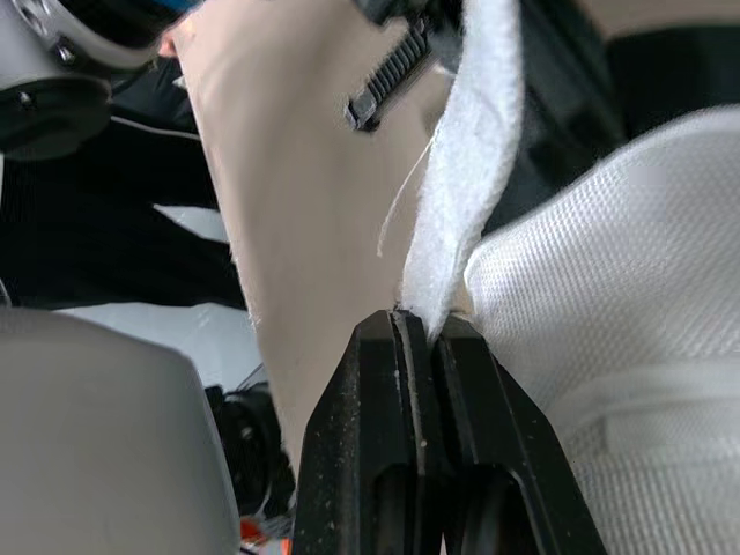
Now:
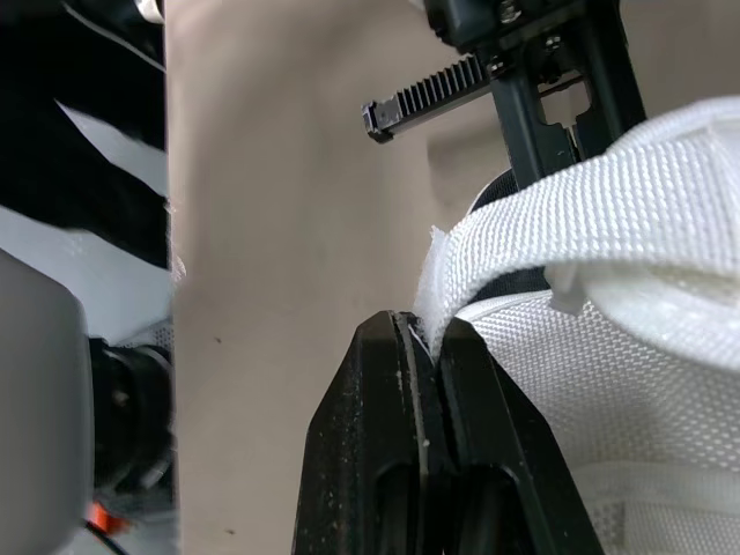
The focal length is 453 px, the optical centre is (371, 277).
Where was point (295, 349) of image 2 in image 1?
hidden
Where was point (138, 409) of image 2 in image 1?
[263, 440]
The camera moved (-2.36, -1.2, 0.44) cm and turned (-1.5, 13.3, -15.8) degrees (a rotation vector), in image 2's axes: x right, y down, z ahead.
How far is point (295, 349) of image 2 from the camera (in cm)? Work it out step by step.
In image 1: hidden, so can't triangulate
Depth by eye ≈ 16.0 cm
